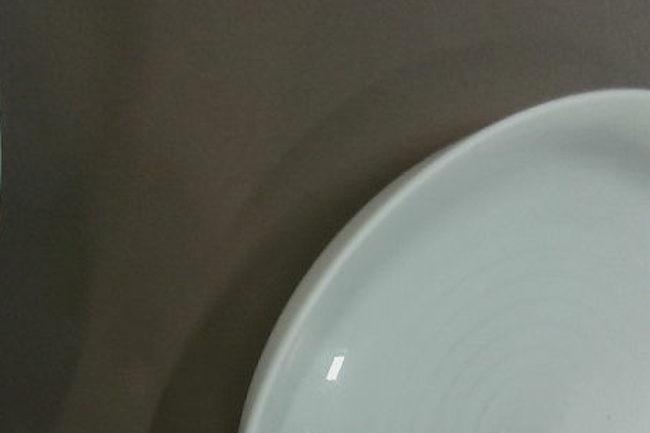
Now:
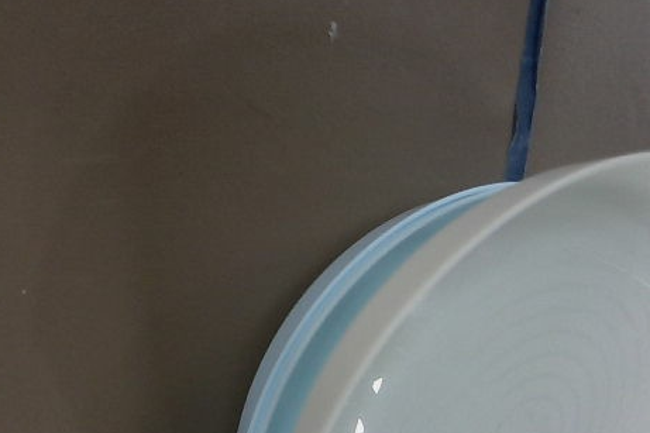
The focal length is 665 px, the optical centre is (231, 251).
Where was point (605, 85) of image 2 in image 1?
out of view
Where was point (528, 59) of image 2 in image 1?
out of view
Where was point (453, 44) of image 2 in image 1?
out of view
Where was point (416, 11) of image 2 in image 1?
out of view
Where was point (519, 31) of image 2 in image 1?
out of view
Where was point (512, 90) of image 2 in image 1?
out of view
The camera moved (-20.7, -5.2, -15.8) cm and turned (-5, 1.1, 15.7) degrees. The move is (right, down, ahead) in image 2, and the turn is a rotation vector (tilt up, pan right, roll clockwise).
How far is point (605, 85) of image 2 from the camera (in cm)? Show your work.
Match in image 1: out of view, so can't triangulate
Estimated depth ≈ 24.4 cm
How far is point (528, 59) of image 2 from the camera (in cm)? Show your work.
Match in image 1: out of view, so can't triangulate
Estimated depth ≈ 22.6 cm
